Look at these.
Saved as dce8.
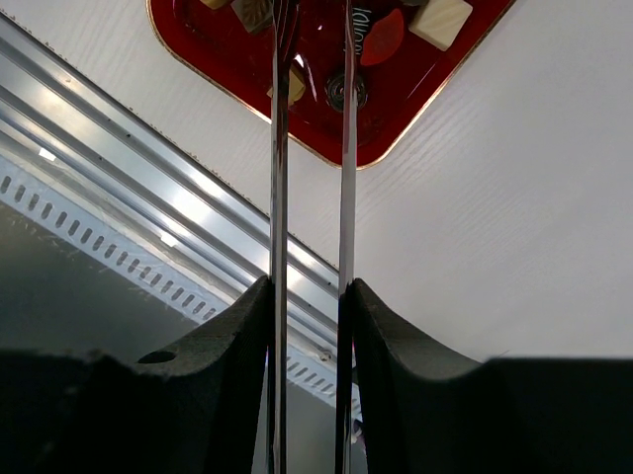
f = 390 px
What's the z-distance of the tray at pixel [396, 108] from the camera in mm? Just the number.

249

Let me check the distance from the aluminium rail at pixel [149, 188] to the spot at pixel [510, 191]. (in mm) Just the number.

269

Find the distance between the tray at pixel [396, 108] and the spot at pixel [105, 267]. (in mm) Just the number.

269

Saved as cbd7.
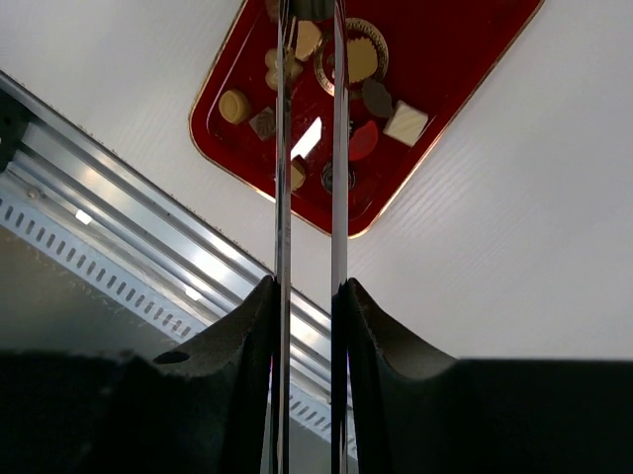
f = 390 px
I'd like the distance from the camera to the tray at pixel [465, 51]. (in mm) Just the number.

275

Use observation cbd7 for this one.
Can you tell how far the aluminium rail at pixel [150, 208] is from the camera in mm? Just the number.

346

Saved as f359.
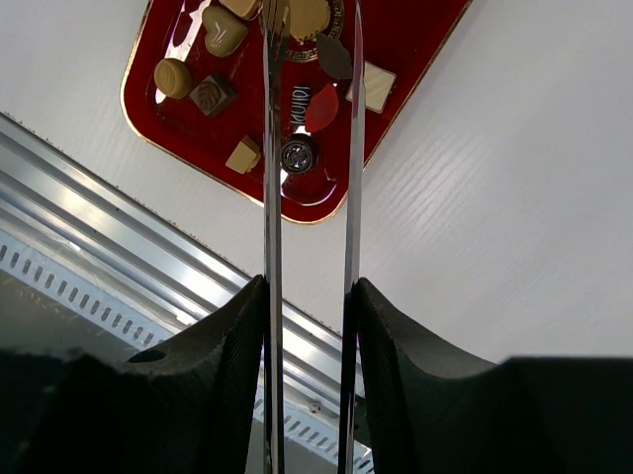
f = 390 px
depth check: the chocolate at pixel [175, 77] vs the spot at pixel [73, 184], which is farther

spot at pixel [73, 184]

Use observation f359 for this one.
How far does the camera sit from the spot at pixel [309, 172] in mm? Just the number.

280

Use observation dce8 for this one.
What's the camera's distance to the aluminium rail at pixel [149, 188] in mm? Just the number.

292

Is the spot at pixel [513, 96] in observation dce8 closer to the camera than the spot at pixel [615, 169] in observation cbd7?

yep

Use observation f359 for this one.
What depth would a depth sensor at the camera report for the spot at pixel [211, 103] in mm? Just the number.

254

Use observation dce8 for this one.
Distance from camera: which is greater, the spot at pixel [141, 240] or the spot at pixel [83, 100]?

spot at pixel [141, 240]

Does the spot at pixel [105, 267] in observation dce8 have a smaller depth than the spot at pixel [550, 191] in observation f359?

nope

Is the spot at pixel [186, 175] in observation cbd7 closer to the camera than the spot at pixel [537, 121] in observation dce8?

nope

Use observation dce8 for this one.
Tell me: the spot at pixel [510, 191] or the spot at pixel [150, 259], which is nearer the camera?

spot at pixel [510, 191]

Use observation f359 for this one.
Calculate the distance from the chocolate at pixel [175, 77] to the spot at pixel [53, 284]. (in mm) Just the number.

222

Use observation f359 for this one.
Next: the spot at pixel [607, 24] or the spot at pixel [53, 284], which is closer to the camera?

spot at pixel [607, 24]

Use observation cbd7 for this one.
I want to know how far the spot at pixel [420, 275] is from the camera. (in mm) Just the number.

350

